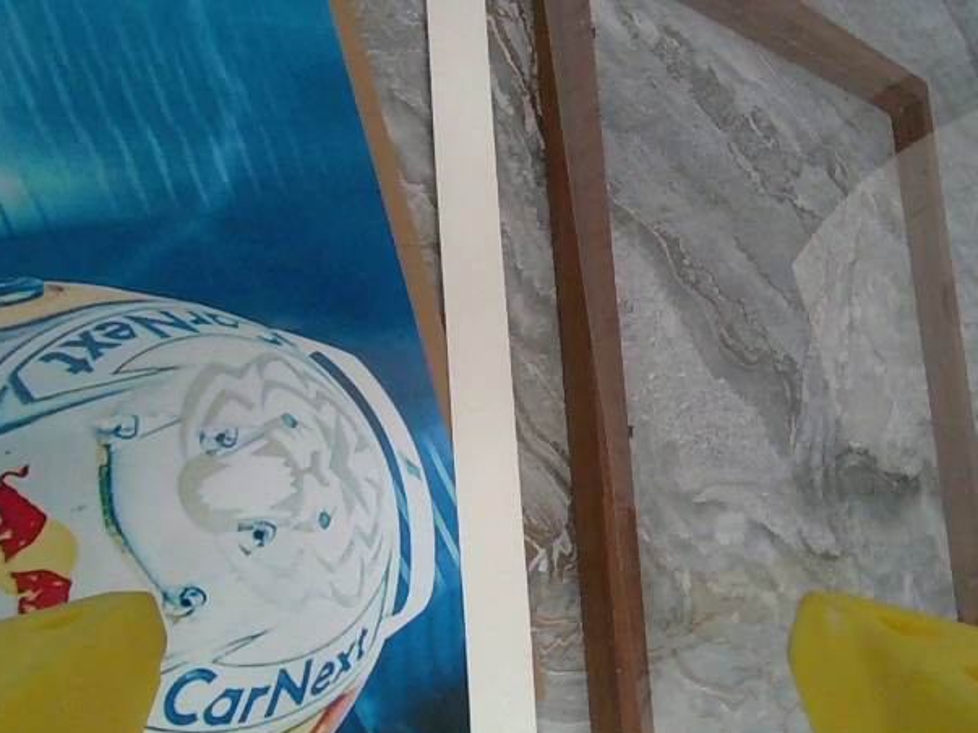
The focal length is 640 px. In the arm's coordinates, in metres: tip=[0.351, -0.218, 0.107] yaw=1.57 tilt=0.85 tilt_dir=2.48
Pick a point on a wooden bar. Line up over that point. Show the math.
Wooden bar: at (579, 218)
Spot straight below the gripper: (279, 578)
Gap right in the image ≈ 0.108 m
Gap up in the image ≈ 0.128 m
Image right, in the arm's axes = (cos(yaw), sin(yaw)) = (cos(1.57), sin(1.57)) = (0.001, 1.000)
Image up, in the arm's axes = (-sin(yaw), cos(yaw)) = (-1.000, 0.001)
Move = gap right · image right + gap up · image up = 0.108 · (0.001, 1.000) + 0.128 · (-1.000, 0.001) = (-0.128, 0.108) m
New position = tip + move = (0.351, -0.218) + (-0.128, 0.108) = (0.223, -0.110) m
Length of the move = √((-0.128)² + 0.108²) = 0.167 m
Lined up before moving (within 0.02 m)? 0.167 ≥ 0.02, so no
